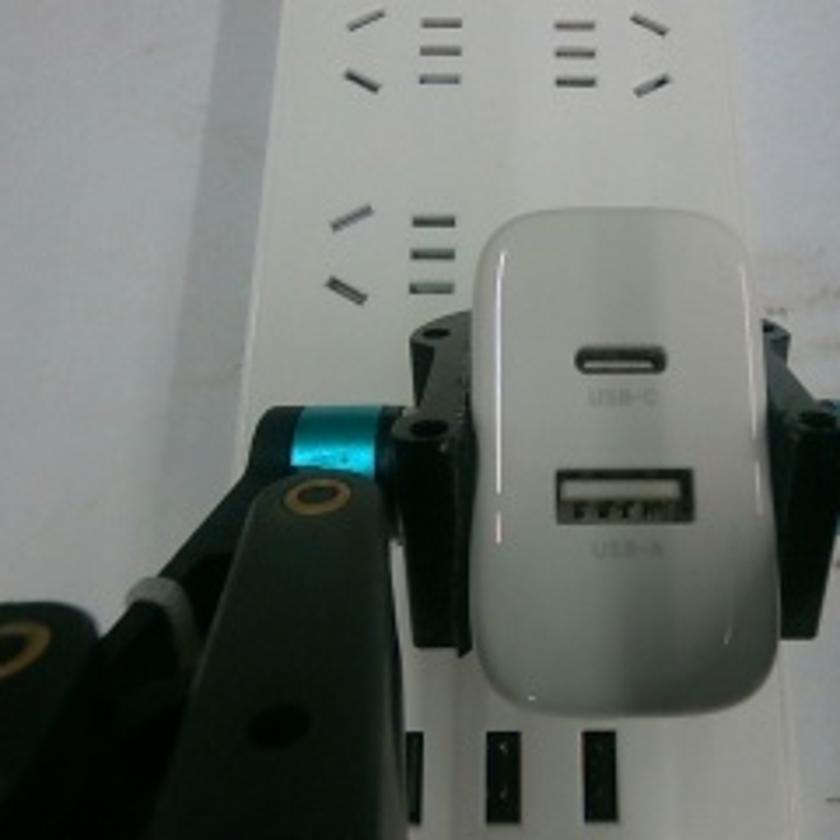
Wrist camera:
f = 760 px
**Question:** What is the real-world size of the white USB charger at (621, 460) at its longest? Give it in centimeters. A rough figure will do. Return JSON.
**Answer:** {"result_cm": 6}

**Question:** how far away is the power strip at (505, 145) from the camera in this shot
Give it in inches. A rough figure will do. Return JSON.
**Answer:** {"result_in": 5}

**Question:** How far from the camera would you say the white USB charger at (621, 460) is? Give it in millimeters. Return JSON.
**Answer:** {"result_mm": 88}

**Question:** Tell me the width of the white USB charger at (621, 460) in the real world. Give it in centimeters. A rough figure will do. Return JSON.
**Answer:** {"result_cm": 3}

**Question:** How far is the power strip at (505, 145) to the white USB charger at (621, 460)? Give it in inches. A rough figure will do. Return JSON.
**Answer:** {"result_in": 3}

